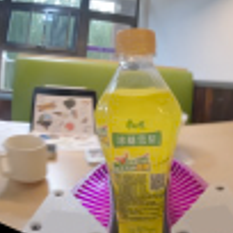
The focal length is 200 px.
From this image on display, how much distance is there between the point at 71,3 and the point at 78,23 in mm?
373

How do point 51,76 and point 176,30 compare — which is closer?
point 51,76

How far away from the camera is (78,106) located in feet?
2.337

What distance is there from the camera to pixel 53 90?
28.01 inches

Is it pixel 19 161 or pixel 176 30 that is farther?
pixel 176 30

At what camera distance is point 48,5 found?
8.673ft

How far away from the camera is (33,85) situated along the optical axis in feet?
3.947

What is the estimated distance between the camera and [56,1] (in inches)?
104.91

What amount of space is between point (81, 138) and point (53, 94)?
20.3 cm

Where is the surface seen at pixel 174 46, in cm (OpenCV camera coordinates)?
(69.2, -82.2, 220.8)

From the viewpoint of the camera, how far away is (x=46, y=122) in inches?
25.72

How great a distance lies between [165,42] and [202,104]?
133.5 cm

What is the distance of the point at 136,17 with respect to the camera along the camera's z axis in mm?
3130

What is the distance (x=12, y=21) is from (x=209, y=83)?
9.308 ft

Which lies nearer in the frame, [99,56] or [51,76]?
[51,76]

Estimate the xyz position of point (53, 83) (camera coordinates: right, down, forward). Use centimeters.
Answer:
(-40.7, -19.9, 122.8)

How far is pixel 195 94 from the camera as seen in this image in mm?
1496
